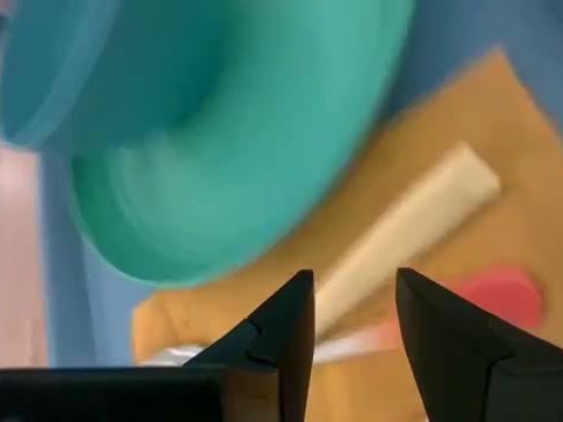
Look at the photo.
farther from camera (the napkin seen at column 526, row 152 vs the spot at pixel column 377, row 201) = The spot at pixel column 377, row 201
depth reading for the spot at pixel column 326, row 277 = 16 centimeters
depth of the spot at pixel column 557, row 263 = 11 centimeters
